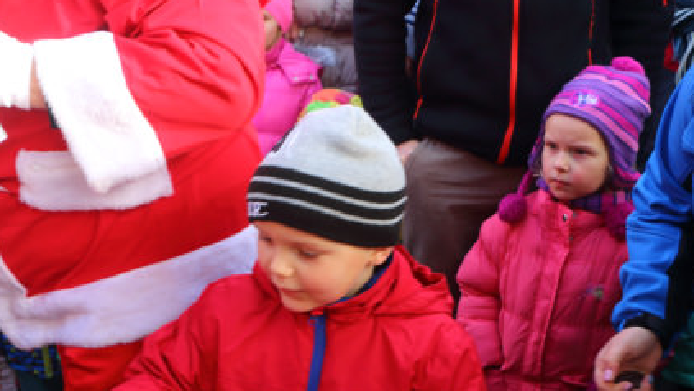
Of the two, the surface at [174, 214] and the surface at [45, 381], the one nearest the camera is the surface at [174, 214].
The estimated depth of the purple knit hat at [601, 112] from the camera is 2.20 meters.
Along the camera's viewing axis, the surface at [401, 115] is 2.79 meters out.
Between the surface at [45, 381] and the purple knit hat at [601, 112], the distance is 1.07 meters.
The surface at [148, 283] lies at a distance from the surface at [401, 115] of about 0.95 meters.
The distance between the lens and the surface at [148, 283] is 2.07 meters.
